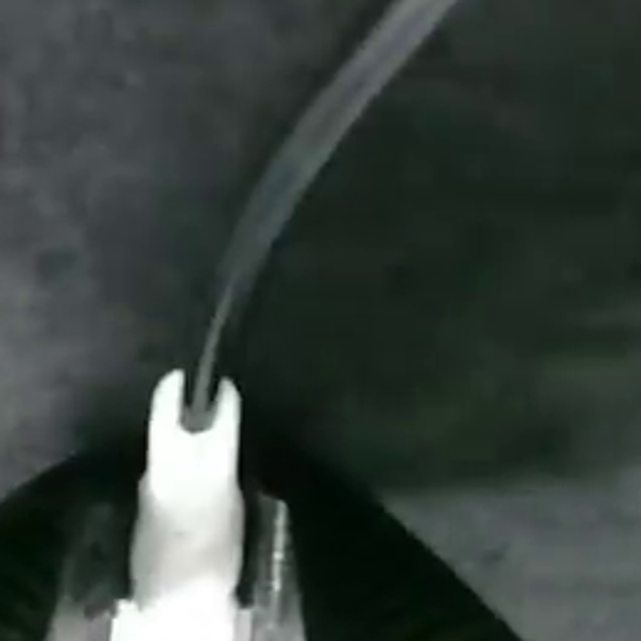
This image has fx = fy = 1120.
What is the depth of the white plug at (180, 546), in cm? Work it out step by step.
Real size ≈ 1.2 cm
Edge pixels: (131, 543), (245, 551)
Apparent size = √((245 − 131)² + (551 − 543)²) = 114 px
Distance = focal length × real size / apparent size = 1120 × 1.2 / 114 = 11.8 cm
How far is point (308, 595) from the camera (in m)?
0.102
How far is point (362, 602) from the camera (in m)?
0.101
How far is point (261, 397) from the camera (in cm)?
10.6
